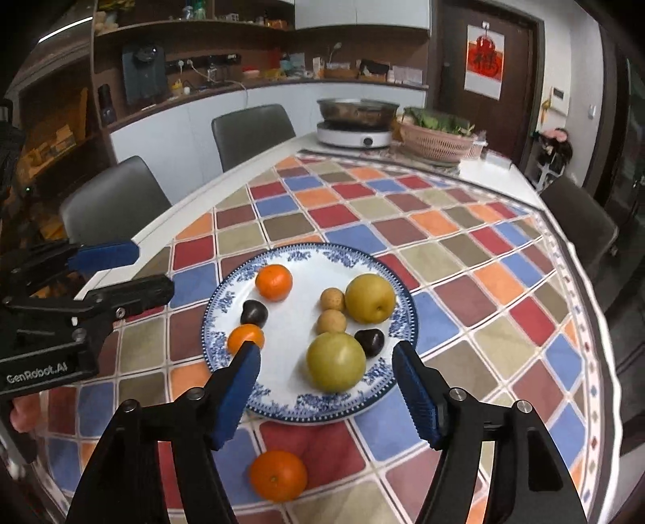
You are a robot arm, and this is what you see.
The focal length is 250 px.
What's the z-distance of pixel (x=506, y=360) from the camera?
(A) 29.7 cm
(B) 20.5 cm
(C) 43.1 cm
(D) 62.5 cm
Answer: B
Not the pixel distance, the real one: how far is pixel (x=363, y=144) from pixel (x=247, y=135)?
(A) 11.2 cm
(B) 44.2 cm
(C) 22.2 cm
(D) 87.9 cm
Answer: B
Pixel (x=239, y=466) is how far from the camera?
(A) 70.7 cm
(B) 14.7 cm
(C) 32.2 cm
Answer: B
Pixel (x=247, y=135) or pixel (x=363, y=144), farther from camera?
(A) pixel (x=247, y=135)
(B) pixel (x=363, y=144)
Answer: A
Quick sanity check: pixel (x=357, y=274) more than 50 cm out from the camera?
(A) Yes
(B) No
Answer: B
